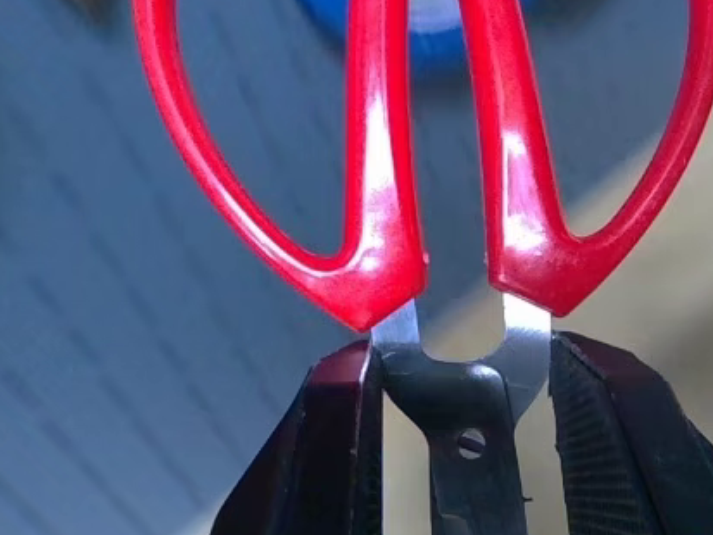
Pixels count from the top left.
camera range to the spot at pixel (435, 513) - 95 millimetres
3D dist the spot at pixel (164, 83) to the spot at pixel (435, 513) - 71 millimetres
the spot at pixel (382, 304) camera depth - 93 millimetres
